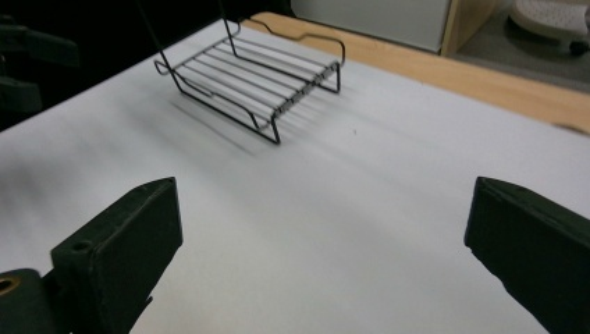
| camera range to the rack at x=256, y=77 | 41.7 cm |
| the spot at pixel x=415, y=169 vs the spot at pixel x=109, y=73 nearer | The spot at pixel x=415, y=169 |
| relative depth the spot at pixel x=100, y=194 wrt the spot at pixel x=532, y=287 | 23.9 cm |
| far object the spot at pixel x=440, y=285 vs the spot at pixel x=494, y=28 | The spot at pixel x=494, y=28 |
